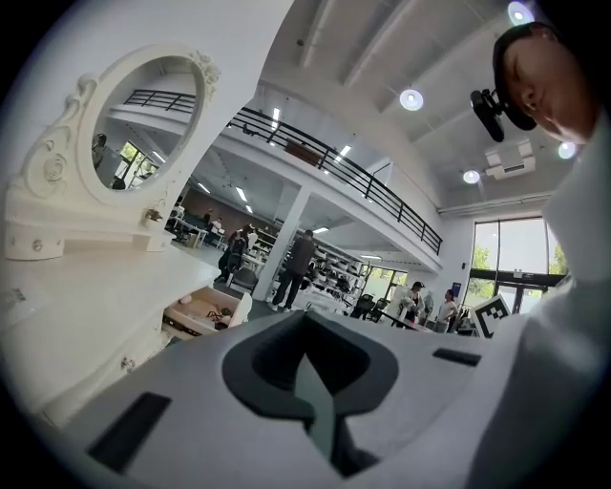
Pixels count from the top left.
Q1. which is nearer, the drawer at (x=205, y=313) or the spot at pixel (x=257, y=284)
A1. That's the drawer at (x=205, y=313).

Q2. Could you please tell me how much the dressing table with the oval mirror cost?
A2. I'm sorry, but I can't tell its price from the photo.

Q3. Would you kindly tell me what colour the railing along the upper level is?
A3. The railing is black.

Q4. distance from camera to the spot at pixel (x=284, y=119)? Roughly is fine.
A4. 3.9 m from the camera.

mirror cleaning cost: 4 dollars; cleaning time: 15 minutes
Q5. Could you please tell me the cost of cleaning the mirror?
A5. 4 dollars

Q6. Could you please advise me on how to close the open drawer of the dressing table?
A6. Push its front gently inward.

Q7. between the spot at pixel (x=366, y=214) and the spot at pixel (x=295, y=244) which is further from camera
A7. The spot at pixel (x=366, y=214) is the farther one.

